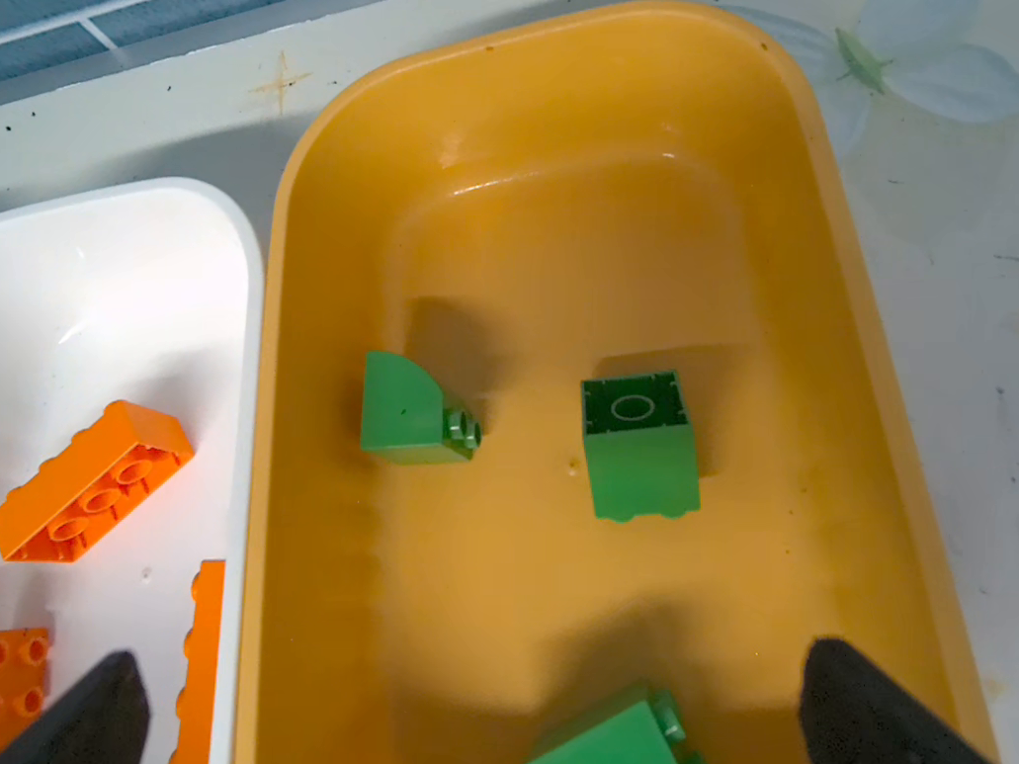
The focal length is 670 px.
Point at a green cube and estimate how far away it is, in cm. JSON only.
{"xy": [637, 433], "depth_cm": 19.5}
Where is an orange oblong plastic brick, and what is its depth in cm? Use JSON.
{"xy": [57, 515], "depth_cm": 24.0}
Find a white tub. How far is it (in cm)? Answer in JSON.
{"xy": [84, 301], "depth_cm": 28.7}
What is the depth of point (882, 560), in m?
0.159
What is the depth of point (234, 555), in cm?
18.1
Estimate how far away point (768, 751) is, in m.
0.186
